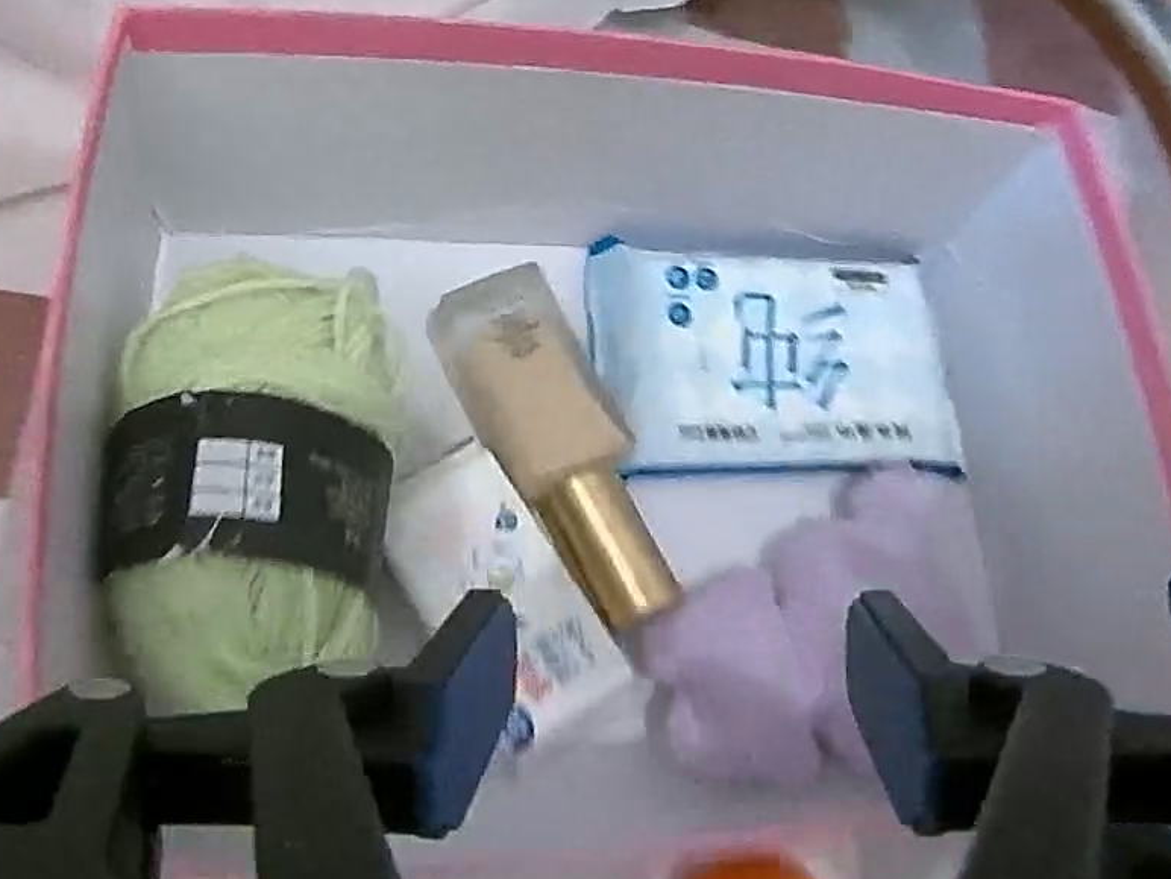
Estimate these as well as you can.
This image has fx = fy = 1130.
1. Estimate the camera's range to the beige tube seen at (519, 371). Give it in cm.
Roughly 32.0cm.
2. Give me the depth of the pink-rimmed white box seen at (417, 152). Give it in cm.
It's 31.8cm away.
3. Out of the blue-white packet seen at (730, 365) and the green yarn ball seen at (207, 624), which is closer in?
Closer: the green yarn ball
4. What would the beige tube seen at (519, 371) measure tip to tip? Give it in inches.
Looks like 4.3in.
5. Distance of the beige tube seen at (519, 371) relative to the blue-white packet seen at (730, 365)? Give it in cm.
7.4cm or so.
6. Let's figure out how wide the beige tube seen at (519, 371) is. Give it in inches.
Approximately 1.3in.
